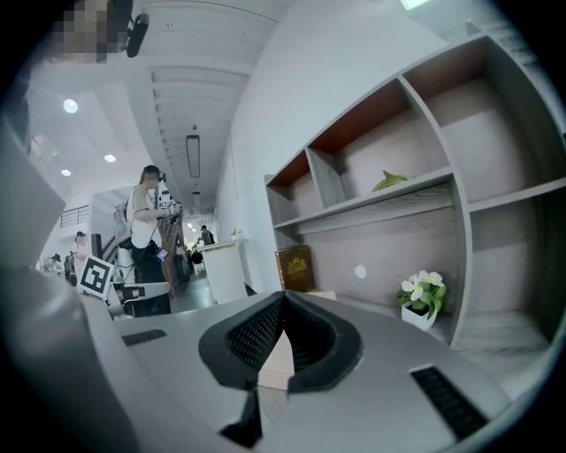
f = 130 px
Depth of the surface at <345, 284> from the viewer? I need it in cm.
47.1 cm.
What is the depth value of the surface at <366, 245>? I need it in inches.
15.3 in.
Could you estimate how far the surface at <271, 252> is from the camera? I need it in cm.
101.4 cm.
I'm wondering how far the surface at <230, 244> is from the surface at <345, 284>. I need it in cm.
93.5 cm.
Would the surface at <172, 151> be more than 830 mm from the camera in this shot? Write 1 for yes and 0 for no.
1
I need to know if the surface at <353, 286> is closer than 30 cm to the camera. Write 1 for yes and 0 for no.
0
